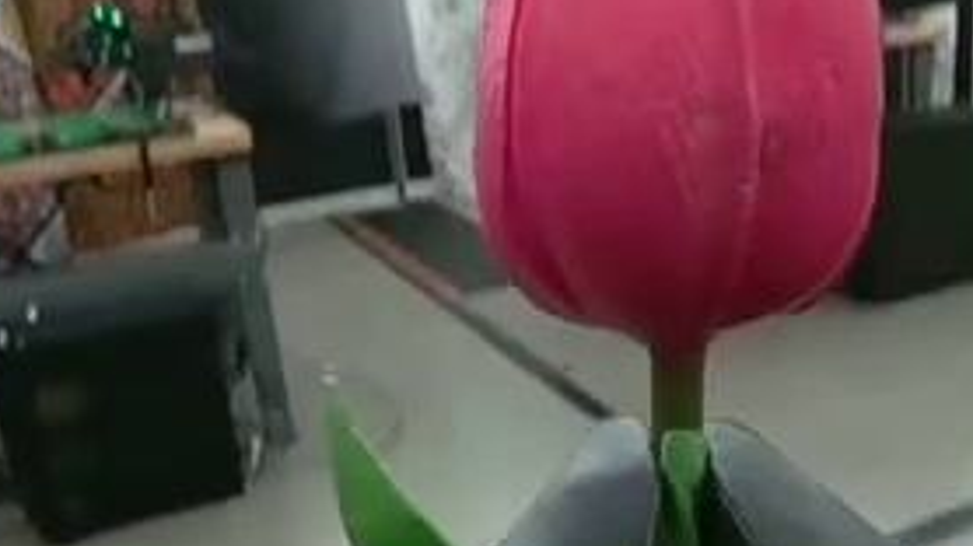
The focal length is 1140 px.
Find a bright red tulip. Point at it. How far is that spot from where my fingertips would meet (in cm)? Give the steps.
Where the fingertips would meet: pixel (675, 480), depth ≈ 11.0 cm
Bright red tulip: pixel (684, 22), depth ≈ 8.8 cm
Forward = object depth - fingertip depth = 8.8 - 11.0 = -2.2 cm
Right of the fingertips ≈ -0.1 cm
Down from the fingertips ≈ -3.9 cm
Distance = √(forward² + right² + down²) = √((-2.2)² + (-0.1)² + (-3.9)²) = 4.5 cm
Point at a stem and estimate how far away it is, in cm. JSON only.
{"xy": [677, 372], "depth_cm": 10.0}
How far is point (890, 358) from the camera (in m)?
3.28
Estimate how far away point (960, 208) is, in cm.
367.2
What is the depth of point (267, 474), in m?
2.88
